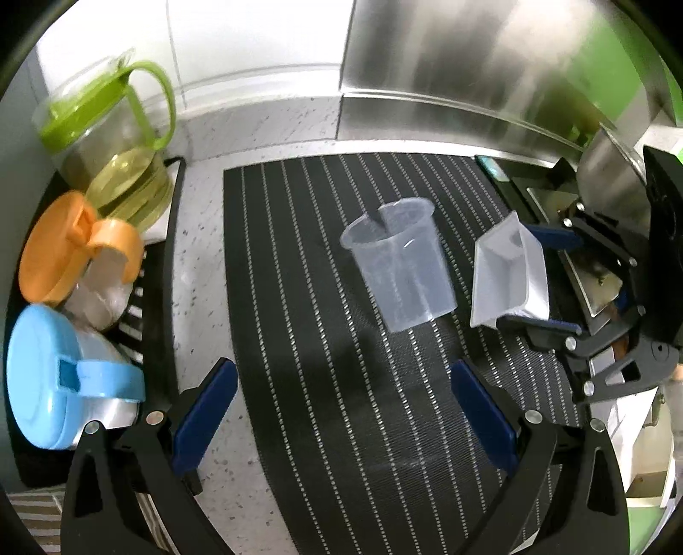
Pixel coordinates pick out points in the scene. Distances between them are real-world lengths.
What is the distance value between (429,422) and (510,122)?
1.294 ft

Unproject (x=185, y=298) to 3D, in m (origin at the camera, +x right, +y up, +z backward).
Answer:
(-0.116, -0.007, -0.169)

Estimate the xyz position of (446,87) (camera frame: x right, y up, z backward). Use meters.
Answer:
(0.122, 0.237, -0.225)

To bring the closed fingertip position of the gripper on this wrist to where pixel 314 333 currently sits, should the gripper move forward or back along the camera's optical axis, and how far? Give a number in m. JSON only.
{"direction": "forward", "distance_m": 0.042}

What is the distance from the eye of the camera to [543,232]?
0.146m

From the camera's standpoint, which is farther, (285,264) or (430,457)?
(285,264)

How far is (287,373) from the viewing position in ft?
0.523

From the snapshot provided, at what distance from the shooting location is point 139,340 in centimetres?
14.8

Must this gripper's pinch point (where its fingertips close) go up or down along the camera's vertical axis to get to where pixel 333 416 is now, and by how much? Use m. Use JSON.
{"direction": "down", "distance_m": 0.046}

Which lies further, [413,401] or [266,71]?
[266,71]

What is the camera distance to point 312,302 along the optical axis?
0.181 m

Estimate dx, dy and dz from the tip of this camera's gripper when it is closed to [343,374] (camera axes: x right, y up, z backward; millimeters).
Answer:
(0, -21, -33)

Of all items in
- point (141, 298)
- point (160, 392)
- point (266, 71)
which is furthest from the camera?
point (266, 71)

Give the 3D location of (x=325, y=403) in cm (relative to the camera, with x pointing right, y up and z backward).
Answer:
(-1.1, -7.2, -15.4)

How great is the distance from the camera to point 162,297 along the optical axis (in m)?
0.165

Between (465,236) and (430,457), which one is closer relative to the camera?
(430,457)

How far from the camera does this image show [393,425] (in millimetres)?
152

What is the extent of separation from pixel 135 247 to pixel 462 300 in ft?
0.781

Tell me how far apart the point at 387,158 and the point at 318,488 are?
304 millimetres

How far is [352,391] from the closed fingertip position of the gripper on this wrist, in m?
0.043

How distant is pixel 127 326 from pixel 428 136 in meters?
0.376

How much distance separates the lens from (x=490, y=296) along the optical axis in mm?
141

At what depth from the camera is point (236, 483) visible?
123 mm

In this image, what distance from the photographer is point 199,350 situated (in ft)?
0.513

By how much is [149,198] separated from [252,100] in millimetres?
132

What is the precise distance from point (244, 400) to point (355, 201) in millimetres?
183

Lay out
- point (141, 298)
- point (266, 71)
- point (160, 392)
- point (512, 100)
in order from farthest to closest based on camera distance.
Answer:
point (512, 100), point (266, 71), point (141, 298), point (160, 392)
